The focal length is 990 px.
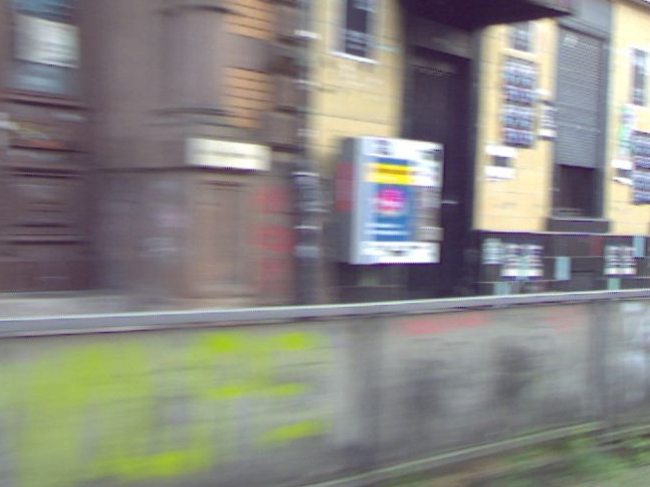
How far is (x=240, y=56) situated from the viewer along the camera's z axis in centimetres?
764

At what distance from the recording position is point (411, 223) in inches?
334

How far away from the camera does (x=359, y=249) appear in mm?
8165

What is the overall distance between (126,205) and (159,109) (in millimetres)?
710

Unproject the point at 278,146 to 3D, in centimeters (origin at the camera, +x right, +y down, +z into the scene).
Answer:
(-39, -76, 804)

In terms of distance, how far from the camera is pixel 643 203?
1287cm

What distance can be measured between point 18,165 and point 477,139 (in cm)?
494

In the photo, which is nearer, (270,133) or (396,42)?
(270,133)

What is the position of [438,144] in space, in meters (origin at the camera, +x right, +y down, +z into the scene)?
(1.10, -0.94, 9.88)

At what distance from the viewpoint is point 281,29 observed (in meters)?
7.95

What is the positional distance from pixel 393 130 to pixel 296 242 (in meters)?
1.81

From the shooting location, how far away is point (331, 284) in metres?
8.10

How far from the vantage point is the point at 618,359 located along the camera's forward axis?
6083 millimetres

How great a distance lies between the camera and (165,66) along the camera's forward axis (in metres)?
7.06

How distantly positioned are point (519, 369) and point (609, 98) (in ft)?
24.8

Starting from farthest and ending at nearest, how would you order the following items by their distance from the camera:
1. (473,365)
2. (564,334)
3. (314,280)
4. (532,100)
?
(532,100) > (314,280) > (564,334) > (473,365)

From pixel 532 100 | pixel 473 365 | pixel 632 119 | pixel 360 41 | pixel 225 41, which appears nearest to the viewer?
pixel 473 365

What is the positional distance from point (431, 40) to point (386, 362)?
550 centimetres

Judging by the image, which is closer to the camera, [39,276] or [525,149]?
[39,276]

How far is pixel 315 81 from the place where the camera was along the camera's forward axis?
8222mm

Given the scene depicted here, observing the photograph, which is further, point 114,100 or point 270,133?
point 270,133

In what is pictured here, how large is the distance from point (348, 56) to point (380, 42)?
1.42ft

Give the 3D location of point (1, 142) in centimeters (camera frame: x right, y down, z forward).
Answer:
(-225, -68, 672)
